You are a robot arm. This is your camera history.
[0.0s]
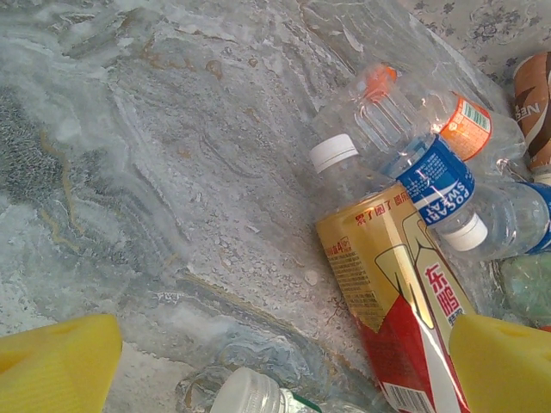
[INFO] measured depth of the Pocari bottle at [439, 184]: 23.3 centimeters
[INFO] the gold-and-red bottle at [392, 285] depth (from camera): 19.4 centimeters
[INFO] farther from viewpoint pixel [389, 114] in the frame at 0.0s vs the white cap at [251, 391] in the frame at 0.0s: Pixel [389, 114] in the frame at 0.0s
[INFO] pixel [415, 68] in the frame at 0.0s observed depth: 36.2 centimeters
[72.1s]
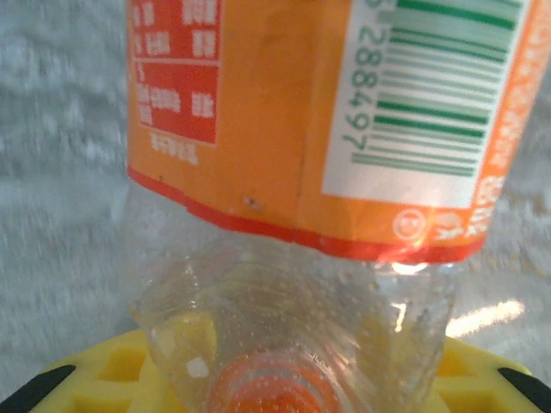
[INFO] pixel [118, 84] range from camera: 8.6 centimeters
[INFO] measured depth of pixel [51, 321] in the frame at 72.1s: 9.4 centimeters
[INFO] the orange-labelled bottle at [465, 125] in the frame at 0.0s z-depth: 27.6 centimeters
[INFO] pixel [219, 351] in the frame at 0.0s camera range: 19.6 centimeters
